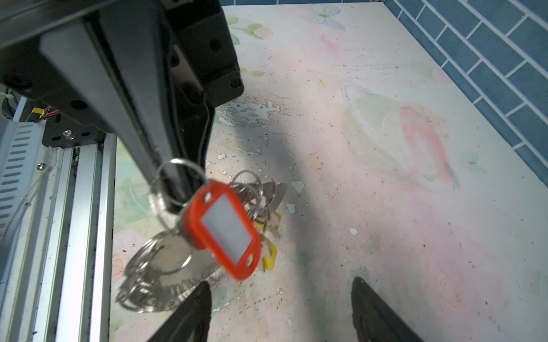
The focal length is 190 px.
Rebuilding this photo as paper cutout layers, should the red key at (225, 231) be placed in front of the yellow key at (271, 259)?
yes
Would `dist(the yellow key at (271, 259)) > dist(the red key at (225, 231))` evaluate to true, with dist measured from the camera?
yes
